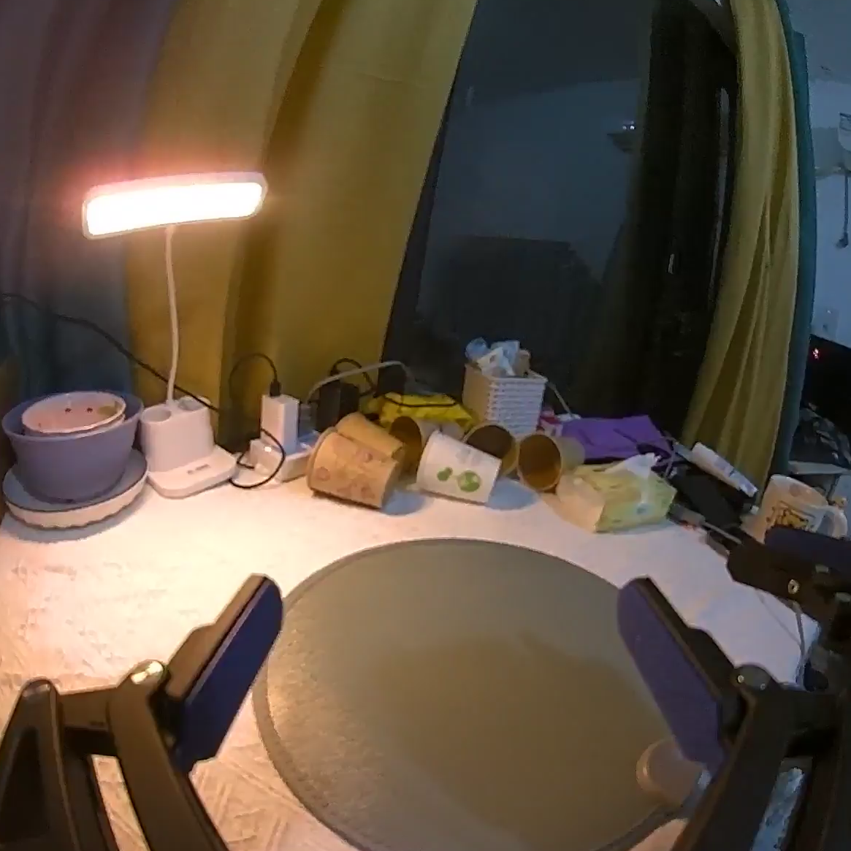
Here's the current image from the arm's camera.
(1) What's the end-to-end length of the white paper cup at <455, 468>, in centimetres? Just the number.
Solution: 8.4
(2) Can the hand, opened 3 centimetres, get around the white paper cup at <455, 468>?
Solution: nope
